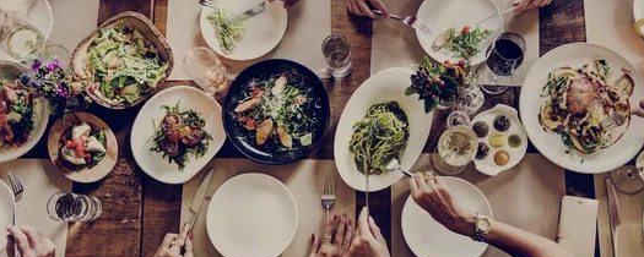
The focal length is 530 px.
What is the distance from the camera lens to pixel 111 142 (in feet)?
7.05

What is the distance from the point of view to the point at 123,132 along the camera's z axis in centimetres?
218

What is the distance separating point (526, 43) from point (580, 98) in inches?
12.5

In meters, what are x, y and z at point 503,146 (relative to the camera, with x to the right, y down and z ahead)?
(0.72, 0.07, 2.10)

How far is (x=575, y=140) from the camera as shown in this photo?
2.09 meters

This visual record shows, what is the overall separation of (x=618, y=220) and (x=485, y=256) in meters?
0.54

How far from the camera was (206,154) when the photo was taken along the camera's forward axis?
2.11 meters

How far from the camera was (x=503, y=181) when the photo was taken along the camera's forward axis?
7.01ft

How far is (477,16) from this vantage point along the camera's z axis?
2.21 m

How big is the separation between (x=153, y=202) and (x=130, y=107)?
40 centimetres

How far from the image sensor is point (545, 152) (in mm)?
2077

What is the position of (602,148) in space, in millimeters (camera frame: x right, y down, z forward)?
(1102, 79, 2077)

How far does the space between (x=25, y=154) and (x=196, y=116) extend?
73cm

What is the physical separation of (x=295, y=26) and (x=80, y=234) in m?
1.21

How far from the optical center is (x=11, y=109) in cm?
209

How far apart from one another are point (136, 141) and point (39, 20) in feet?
2.29

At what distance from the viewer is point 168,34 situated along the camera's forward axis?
2.26m

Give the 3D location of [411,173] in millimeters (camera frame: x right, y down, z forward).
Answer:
(356, 178, 2113)

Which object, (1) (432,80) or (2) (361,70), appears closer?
(1) (432,80)
